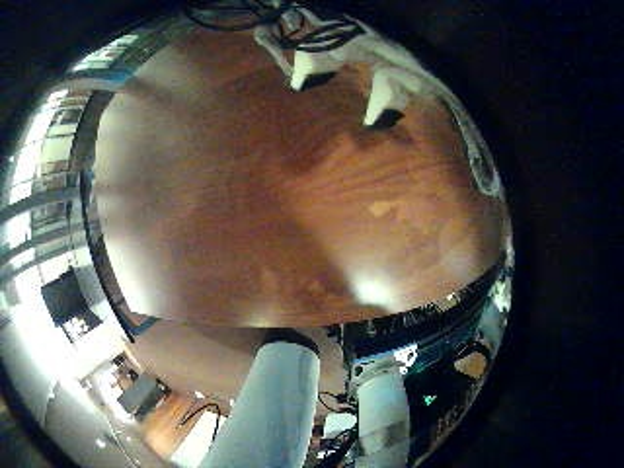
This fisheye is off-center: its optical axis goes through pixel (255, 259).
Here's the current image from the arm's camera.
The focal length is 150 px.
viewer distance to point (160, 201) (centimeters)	15.2
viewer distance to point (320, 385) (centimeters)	101.0
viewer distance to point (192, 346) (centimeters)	148.5
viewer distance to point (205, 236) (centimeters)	14.5
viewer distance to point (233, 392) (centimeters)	162.3
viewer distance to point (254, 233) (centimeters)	12.7
